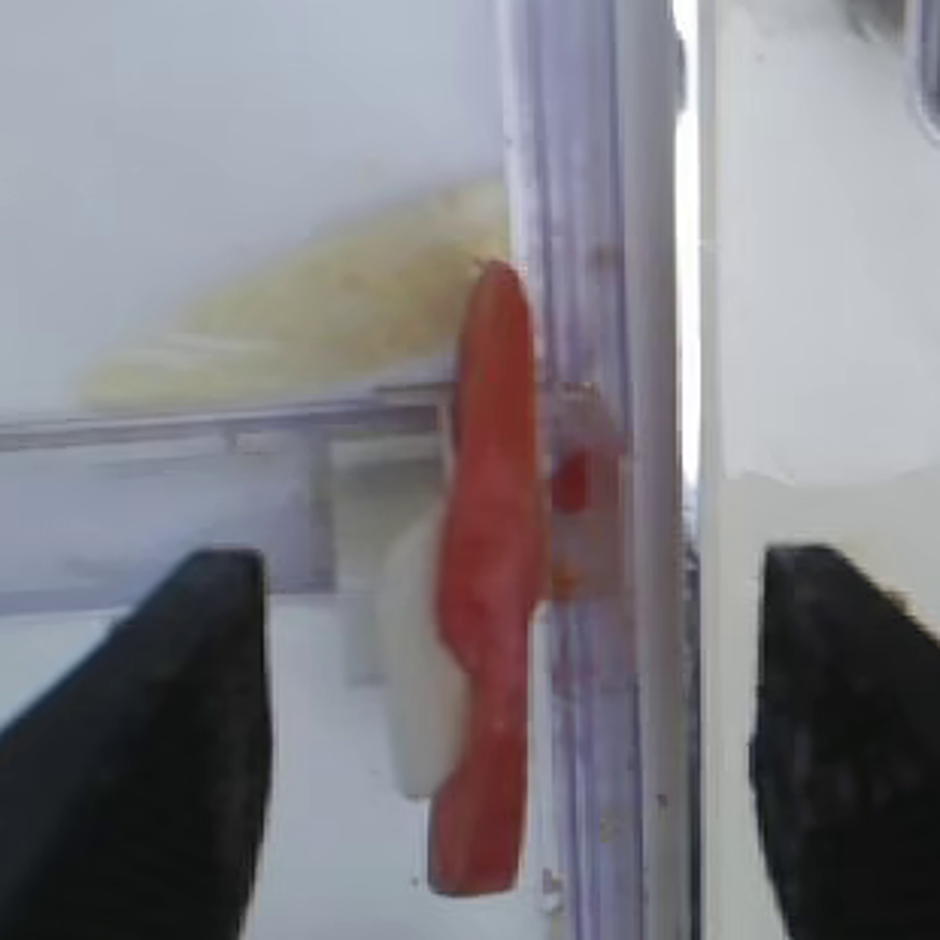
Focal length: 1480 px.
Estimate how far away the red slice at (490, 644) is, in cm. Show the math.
Actual span ≈ 9.1 cm
Opposite edges: (484, 893), (500, 263)
Span in the image = √((500 − 484)² + (893 − 263)²) = 630 px
Distance from the camera = focal length × actual span / span in the image = 1480 × 9.1 / 630 = 21.4 cm
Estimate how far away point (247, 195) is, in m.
0.232
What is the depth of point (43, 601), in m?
0.253
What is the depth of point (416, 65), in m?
0.227
